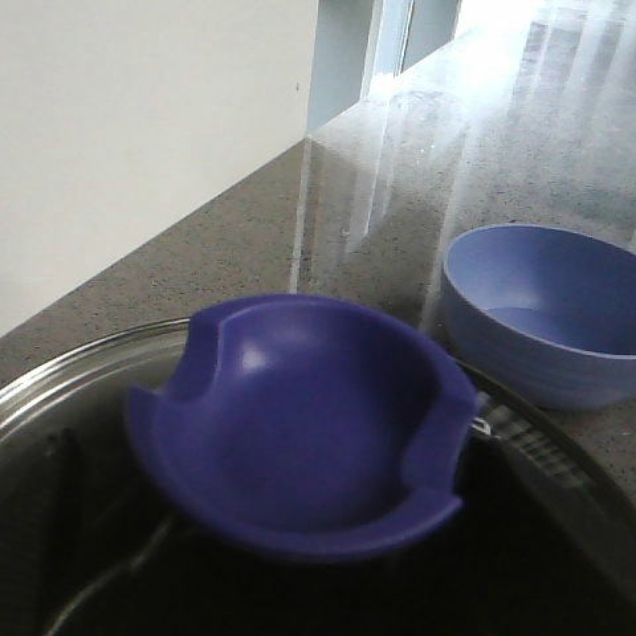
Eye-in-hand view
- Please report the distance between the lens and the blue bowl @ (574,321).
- The blue bowl @ (574,321) sits about 0.454 m away.
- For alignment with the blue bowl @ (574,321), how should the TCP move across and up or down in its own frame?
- In the tool frame, pointing the fingers straight at the blue bowl @ (574,321) calls for a shift of 0.211 m right and 0.106 m down.
